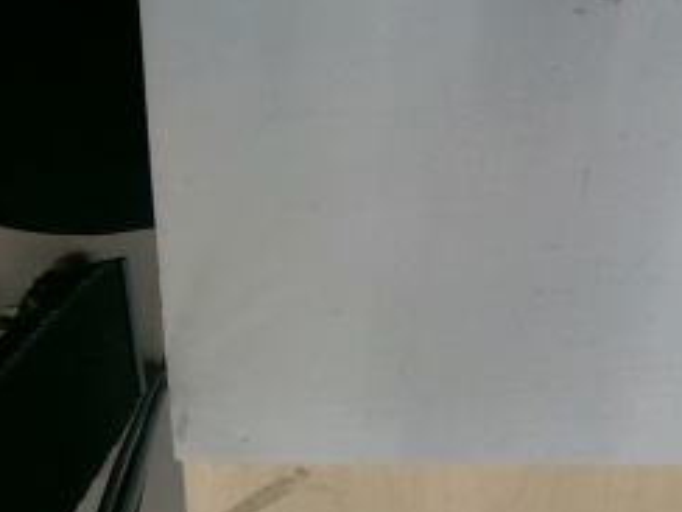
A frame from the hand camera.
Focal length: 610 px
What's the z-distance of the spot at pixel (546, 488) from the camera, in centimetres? ~41.2 centimetres
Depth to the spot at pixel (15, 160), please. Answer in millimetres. ~432 millimetres
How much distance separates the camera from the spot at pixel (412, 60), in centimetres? ~31.4 centimetres
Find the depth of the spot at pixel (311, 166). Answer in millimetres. ~332 millimetres
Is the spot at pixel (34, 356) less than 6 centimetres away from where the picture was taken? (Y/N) N
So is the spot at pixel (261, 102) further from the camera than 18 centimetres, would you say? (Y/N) Y
